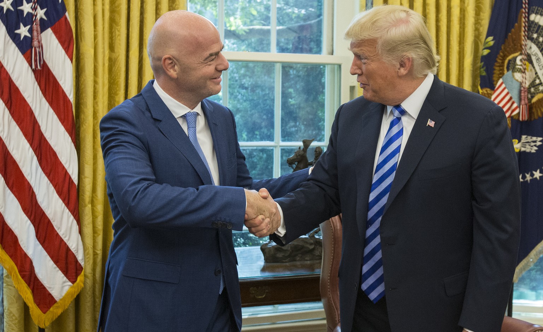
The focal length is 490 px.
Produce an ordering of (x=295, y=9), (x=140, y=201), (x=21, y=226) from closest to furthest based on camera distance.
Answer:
1. (x=140, y=201)
2. (x=21, y=226)
3. (x=295, y=9)

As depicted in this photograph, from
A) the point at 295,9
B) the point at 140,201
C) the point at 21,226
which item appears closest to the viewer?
the point at 140,201

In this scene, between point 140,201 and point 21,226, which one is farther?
point 21,226

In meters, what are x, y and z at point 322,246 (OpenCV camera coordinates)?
(0.27, 0.43, 2.61)

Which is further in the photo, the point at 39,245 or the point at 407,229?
the point at 39,245

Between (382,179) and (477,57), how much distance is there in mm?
2109

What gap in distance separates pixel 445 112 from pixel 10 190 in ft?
6.69

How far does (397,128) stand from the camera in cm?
161

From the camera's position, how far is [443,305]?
151cm

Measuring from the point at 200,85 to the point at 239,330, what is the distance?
0.90 meters

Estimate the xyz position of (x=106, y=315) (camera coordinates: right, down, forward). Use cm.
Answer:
(-61, 55, 179)

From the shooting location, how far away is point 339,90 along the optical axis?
3.38 m

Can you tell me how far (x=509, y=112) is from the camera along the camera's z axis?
3031mm

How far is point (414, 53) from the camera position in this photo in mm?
1604

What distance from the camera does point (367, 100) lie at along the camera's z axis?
5.70 ft

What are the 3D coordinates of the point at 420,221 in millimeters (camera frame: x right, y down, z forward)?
(453, 168, 1488)

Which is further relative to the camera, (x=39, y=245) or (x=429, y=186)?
(x=39, y=245)

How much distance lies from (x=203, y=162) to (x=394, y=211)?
0.65 m

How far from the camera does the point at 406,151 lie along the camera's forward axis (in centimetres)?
152

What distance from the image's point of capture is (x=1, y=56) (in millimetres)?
2338

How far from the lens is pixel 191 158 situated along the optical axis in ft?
5.37

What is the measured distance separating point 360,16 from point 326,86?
1761mm

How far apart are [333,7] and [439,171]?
2.21m
